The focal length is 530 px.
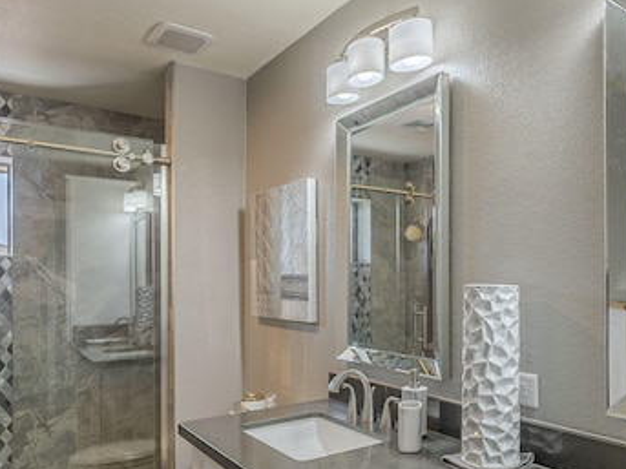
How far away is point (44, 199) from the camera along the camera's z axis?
2790 millimetres

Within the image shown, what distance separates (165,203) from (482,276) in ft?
6.32

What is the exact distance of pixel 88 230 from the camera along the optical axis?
285 cm

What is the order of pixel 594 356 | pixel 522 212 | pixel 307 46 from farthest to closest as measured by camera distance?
pixel 307 46 > pixel 522 212 > pixel 594 356

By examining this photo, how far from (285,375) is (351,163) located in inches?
42.6

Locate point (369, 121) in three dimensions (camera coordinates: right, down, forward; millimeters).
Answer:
(221, -414, 2017)

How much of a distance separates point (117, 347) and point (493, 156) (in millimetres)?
2160

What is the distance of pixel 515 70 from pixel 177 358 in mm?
2146

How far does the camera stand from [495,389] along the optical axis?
119 centimetres

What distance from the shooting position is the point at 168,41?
2.68 metres

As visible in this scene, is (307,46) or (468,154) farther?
(307,46)

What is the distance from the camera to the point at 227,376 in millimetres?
2938

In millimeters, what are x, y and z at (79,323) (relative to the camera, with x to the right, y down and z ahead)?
(-1091, 445, 2812)

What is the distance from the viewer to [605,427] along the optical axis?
109 centimetres

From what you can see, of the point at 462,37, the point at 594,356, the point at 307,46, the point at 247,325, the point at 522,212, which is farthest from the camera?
the point at 247,325

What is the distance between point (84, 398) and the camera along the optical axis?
281 cm

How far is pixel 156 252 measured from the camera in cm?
292

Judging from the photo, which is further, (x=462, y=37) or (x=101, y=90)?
(x=101, y=90)

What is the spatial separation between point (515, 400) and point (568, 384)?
0.14m

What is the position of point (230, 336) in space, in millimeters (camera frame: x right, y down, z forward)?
(-422, 560, 2988)

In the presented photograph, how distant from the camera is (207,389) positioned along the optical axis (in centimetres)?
288

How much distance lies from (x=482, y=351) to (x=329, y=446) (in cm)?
82

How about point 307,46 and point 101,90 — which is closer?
point 307,46
